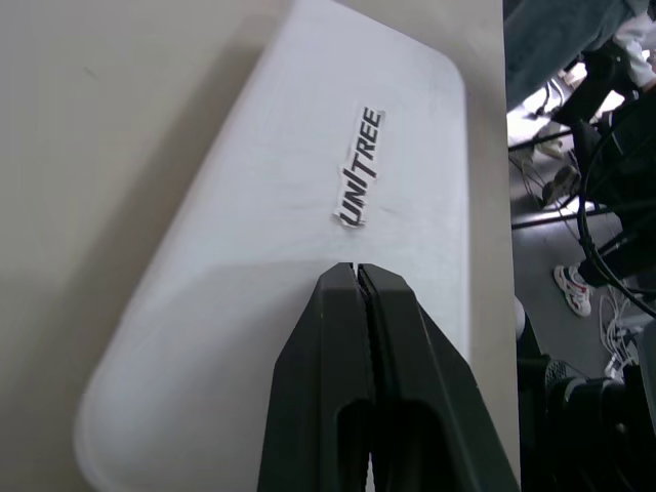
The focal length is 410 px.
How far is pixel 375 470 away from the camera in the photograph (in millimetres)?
66

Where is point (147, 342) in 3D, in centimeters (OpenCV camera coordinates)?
(-3.7, 2.0, 8.3)

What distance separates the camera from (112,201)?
0.386ft

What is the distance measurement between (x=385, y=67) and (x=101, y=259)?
120mm

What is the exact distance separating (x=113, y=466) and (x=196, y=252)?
45mm

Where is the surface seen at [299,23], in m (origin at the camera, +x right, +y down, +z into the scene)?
(-0.011, -0.085, 0.152)

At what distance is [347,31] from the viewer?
158 millimetres

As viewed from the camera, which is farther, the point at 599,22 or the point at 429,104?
the point at 599,22

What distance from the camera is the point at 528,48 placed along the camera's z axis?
941 mm

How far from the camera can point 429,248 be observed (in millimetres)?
121

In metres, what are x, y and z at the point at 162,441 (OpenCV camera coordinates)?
(-0.032, 0.037, 0.077)

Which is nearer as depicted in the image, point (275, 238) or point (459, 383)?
point (459, 383)

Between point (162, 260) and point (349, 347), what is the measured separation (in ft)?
0.174

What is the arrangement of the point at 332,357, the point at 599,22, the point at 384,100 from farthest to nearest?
the point at 599,22, the point at 384,100, the point at 332,357

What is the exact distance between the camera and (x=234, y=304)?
0.092 meters

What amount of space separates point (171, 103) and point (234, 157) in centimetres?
4.7

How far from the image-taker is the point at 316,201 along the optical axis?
0.370ft

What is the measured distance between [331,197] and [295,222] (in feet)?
0.047

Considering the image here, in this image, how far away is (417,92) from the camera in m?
0.154

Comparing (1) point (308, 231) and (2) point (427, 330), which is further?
(1) point (308, 231)

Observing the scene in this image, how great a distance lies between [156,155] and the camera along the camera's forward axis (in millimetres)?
129

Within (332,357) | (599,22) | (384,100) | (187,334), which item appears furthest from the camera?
(599,22)

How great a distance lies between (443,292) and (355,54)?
0.310 ft
